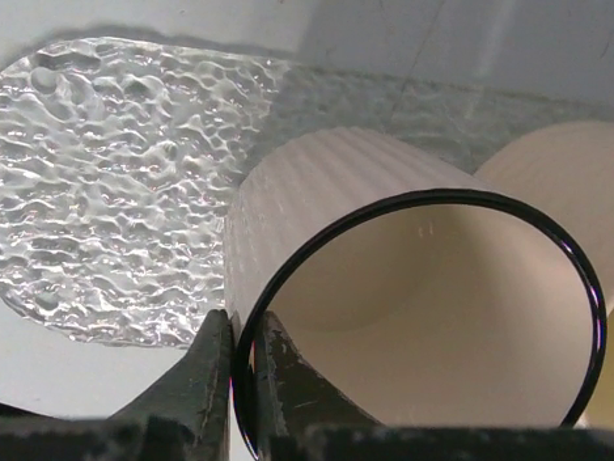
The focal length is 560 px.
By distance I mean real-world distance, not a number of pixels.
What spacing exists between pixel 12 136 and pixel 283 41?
0.10m

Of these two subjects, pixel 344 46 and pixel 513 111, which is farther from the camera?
pixel 513 111

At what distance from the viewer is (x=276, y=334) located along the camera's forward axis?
0.12 meters

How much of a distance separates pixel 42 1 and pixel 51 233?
8.1 centimetres

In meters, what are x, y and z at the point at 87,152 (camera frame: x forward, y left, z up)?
(0.197, 0.080, 0.028)

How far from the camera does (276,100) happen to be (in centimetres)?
20.6

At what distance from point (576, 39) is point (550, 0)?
19mm

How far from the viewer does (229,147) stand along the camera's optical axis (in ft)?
0.68

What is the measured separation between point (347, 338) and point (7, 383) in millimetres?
142

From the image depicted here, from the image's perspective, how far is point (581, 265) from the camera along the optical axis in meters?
0.14

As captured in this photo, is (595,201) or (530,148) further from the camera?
(530,148)

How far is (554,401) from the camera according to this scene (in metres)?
0.15

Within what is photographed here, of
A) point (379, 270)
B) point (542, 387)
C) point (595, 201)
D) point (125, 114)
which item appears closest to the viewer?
point (542, 387)

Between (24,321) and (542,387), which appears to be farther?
(24,321)

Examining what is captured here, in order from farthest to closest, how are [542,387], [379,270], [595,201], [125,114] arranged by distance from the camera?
[379,270], [125,114], [595,201], [542,387]

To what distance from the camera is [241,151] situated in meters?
0.21

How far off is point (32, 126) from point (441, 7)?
0.15 m

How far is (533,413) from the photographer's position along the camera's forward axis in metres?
0.15

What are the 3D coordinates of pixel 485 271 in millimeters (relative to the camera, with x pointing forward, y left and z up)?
(179, -54, -13)

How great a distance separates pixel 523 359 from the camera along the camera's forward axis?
0.523 feet

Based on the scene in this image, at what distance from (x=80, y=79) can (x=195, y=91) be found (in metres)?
0.04

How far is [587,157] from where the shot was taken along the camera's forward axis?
0.19 metres

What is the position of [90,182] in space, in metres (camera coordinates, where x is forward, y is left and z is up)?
(0.201, 0.080, 0.018)
